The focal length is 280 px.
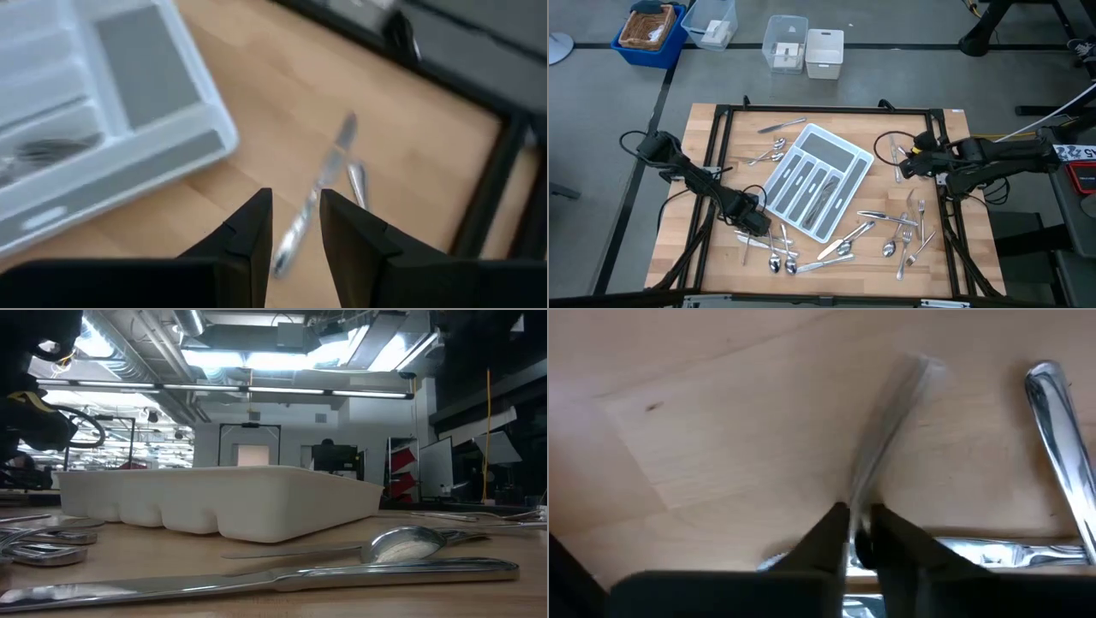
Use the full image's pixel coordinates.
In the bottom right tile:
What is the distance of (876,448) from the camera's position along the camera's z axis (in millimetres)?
94

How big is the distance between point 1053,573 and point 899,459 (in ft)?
0.249

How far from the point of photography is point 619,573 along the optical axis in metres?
0.134

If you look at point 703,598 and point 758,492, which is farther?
point 758,492

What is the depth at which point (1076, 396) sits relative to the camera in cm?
8.0

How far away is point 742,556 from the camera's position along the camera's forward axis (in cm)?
12.4

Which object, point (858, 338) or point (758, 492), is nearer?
point (858, 338)

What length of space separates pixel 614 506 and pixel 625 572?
0.128 ft

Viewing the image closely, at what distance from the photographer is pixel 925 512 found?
0.340ft

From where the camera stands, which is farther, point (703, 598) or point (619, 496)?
point (619, 496)

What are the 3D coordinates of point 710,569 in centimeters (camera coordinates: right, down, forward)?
(-5.3, 4.8, 12.8)

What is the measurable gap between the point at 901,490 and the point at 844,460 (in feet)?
0.078

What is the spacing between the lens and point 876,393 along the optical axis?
0.281 ft

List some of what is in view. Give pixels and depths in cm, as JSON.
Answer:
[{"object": "rounded handle", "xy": [1058, 438], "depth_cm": 8.3}]

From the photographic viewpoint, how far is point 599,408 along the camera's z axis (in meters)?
0.095

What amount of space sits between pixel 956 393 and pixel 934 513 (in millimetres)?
45

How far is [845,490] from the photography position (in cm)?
10.3

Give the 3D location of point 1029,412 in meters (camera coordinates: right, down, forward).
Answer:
(0.063, -0.017, 0.085)
